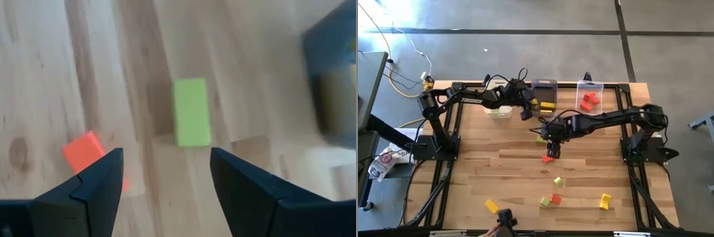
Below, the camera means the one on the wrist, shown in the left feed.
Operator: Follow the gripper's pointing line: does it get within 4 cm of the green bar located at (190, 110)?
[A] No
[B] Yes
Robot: B
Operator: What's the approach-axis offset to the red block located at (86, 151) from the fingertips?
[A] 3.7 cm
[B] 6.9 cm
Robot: B
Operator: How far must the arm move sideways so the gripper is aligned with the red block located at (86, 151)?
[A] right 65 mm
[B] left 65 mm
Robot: B
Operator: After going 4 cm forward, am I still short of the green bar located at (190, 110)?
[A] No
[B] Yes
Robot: B
